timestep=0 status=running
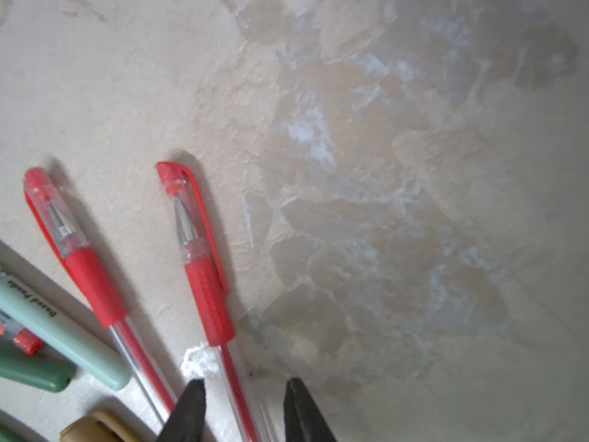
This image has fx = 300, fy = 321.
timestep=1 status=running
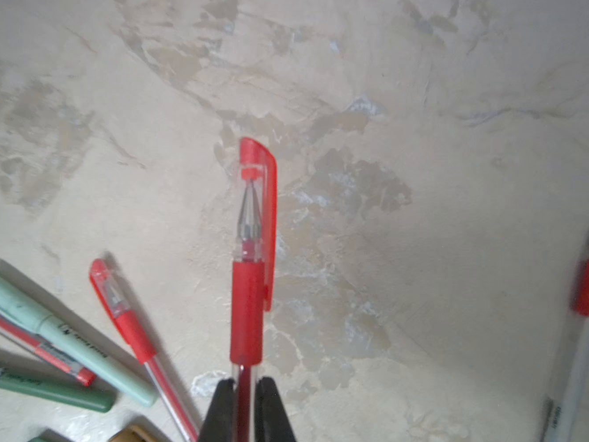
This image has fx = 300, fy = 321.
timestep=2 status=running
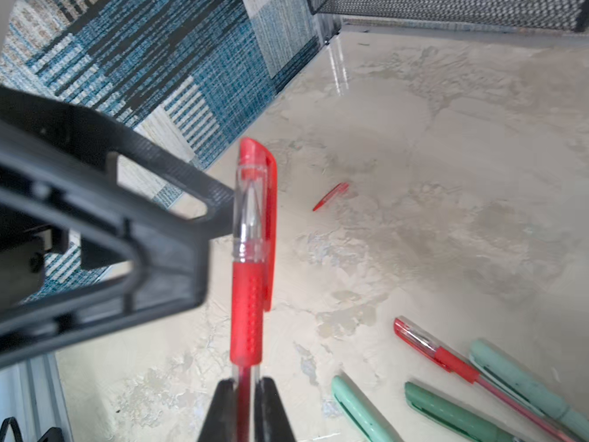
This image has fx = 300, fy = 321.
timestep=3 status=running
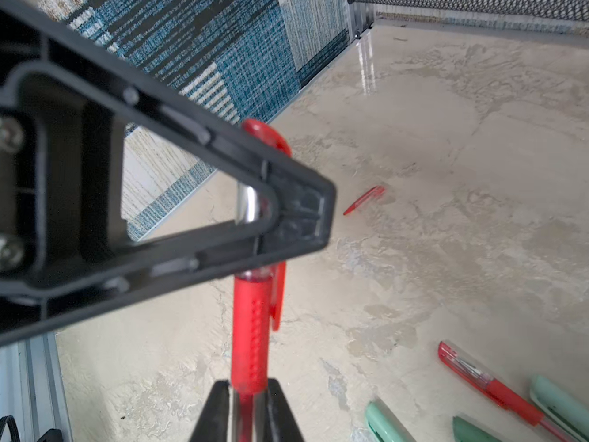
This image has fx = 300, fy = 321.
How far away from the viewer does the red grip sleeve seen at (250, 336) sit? 3.2 inches.
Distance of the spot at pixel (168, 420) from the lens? 11.0 inches.
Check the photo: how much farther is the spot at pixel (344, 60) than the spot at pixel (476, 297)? 9.8 inches.
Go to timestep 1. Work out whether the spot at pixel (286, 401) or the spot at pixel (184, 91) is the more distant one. The spot at pixel (184, 91).
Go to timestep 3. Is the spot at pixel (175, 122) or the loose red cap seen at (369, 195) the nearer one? The spot at pixel (175, 122).
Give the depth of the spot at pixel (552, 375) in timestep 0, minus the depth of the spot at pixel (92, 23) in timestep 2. -9.8 inches.
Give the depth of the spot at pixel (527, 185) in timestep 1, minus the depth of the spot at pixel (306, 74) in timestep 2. -13.4 inches.
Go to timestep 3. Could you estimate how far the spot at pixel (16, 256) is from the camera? 2.0 inches.
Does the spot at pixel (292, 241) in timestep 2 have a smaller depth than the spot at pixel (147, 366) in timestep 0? No.
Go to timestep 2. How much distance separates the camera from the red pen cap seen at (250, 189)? 3.6 inches.
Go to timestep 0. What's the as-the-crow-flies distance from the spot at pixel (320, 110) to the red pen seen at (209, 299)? 3.0 inches.
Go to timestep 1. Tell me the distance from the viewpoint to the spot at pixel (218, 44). 8.4 inches.
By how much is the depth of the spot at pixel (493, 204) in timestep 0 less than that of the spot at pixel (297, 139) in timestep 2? 13.7 inches.
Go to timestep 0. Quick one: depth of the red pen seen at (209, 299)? 4.0 inches.
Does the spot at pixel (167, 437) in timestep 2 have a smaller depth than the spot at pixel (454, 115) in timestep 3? Yes.
